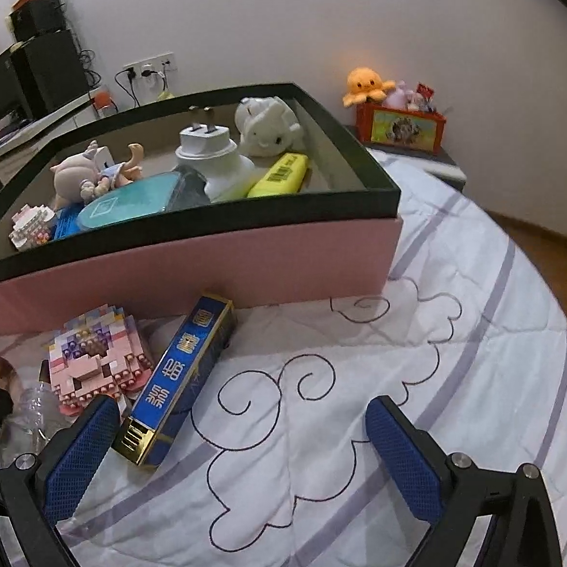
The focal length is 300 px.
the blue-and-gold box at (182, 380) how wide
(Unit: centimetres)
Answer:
Approximately 2.1 cm.
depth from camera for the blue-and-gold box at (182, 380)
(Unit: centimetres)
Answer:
That's 11.3 cm.
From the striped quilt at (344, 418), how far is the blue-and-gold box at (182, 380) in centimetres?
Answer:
approx 6.6 cm
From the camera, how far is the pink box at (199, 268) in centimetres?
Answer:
Depth: 12.5 cm.
